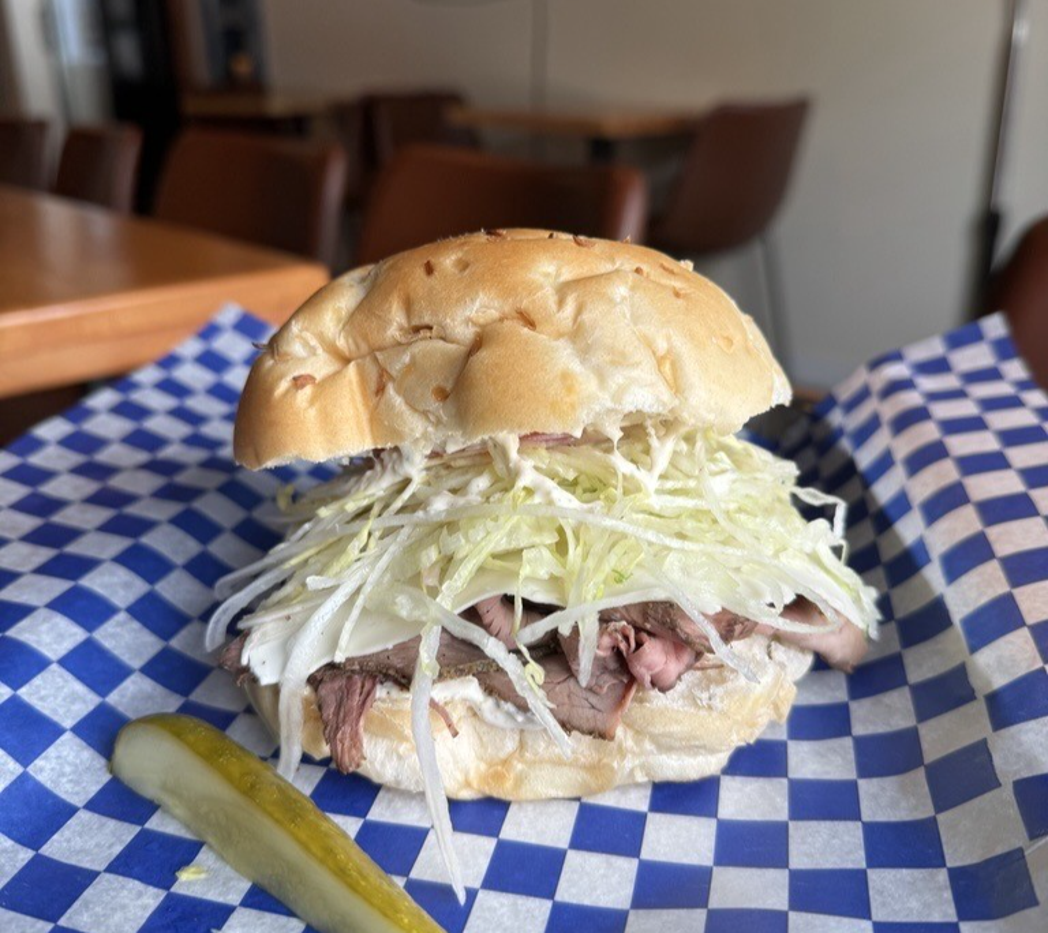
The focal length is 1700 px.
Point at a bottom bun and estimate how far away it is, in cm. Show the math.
Location: (594, 763)
Opposite edges: (274, 730), (786, 714)
Size in the image = √((786 - 274)² + (730 - 714)²) = 512 px
Real size ≈ 10.1 cm
Distance = focal length × real size / size in the image = 1700 × 10.1 / 512 = 33.5 cm
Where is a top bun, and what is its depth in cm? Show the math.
Location: (504, 349)
Opposite edges: (250, 374), (758, 329)
Size in the image = √((758 - 250)² + (374 - 329)²) = 510 px
Real size ≈ 10.0 cm
Distance = focal length × real size / size in the image = 1700 × 10.0 / 510 = 33.3 cm
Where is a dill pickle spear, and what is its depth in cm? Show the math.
Location: (261, 827)
Opposite edges: (124, 726), (438, 930)
Size in the image = √((438 - 124)² + (930 - 726)²) = 374 px
Real size ≈ 6.8 cm
Distance = focal length × real size / size in the image = 1700 × 6.8 / 374 = 30.9 cm
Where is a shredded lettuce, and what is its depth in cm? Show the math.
Location: (535, 550)
Opposite edges: (219, 610), (841, 512)
Size in the image = √((841 - 219)² + (610 - 512)²) = 630 px
Real size ≈ 12.7 cm
Distance = focal length × real size / size in the image = 1700 × 12.7 / 630 = 34.3 cm
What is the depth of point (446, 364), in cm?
32.9
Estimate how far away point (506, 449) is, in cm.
33.5
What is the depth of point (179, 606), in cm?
38.8
